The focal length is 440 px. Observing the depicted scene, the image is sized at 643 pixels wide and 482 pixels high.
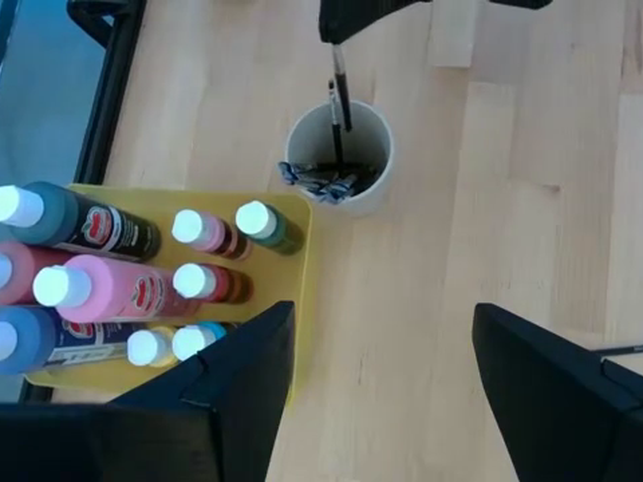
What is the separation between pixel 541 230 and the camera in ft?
1.288

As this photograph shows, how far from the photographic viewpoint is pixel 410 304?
40.5cm

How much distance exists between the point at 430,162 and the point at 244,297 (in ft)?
0.741

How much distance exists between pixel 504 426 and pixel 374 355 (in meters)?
0.323

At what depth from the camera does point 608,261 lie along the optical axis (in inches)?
14.80

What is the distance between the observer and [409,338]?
400mm

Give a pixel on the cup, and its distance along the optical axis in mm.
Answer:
(339, 154), 371 mm

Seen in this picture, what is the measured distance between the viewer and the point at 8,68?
1668mm

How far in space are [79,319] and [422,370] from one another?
28.3 cm

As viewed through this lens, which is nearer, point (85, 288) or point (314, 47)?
point (85, 288)

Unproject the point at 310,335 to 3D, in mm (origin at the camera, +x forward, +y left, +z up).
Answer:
(417, 10, -91)

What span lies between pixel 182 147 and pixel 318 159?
193mm

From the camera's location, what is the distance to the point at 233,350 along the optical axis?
0.077m

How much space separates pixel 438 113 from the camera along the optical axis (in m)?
0.433

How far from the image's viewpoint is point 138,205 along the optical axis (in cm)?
44.0

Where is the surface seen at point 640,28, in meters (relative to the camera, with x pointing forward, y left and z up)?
(0.407, -0.314, 0.208)

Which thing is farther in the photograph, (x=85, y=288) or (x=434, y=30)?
(x=434, y=30)

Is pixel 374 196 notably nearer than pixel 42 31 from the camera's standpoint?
Yes
